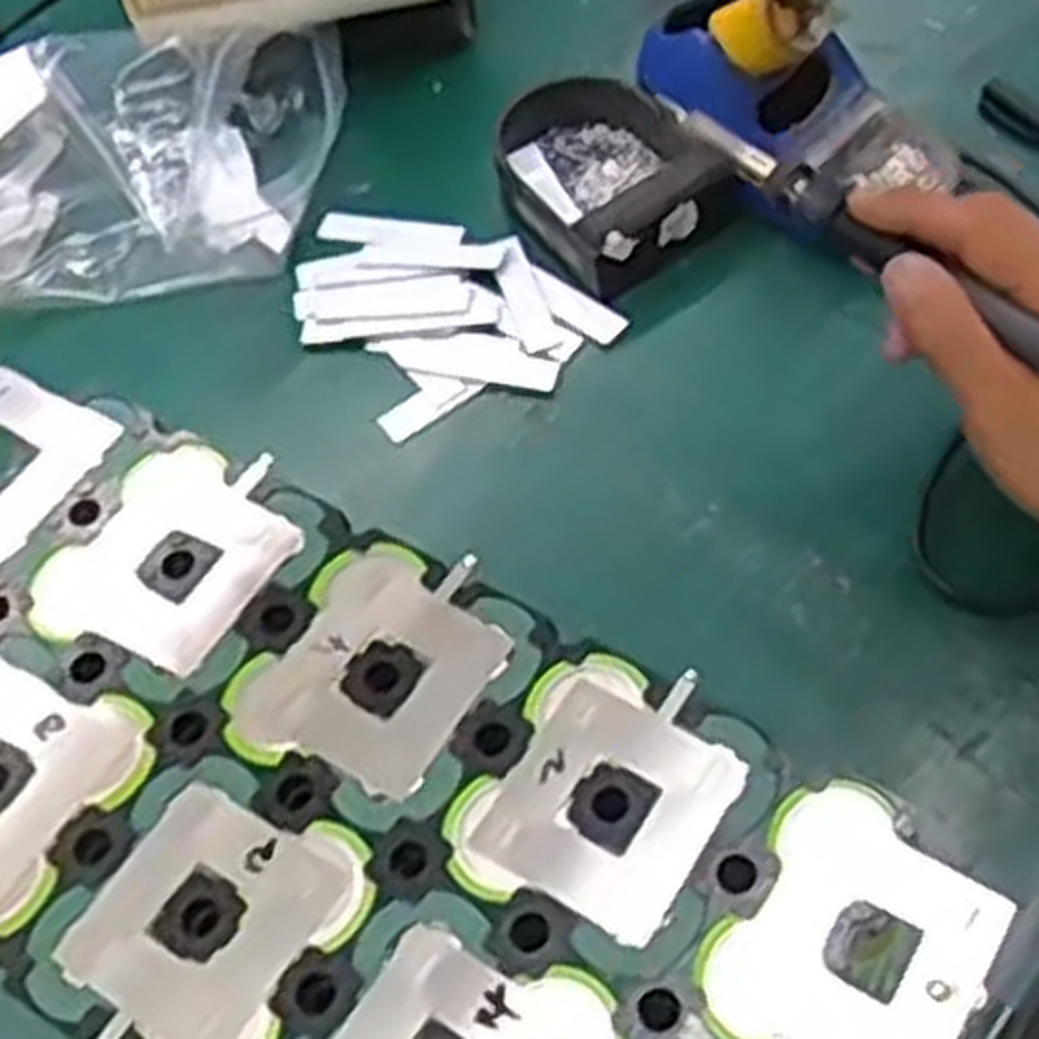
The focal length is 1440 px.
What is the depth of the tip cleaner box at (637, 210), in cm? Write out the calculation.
Edges: (530, 89), (655, 274)
Actual span ≈ 9.8 cm
Span in pixels = √((655 − 530)² + (274 − 89)²) = 223 px
Distance = focal length × actual span ÷ span in pixels = 1440 × 9.8 ÷ 223 = 63.3 cm
